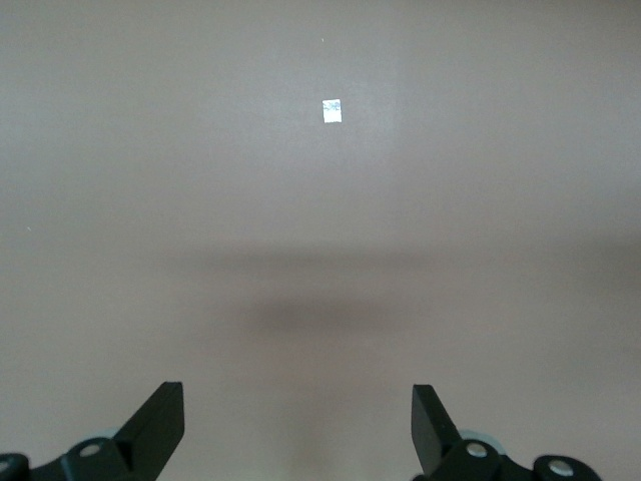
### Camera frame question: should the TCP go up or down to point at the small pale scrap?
up

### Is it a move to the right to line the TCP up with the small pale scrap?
Yes

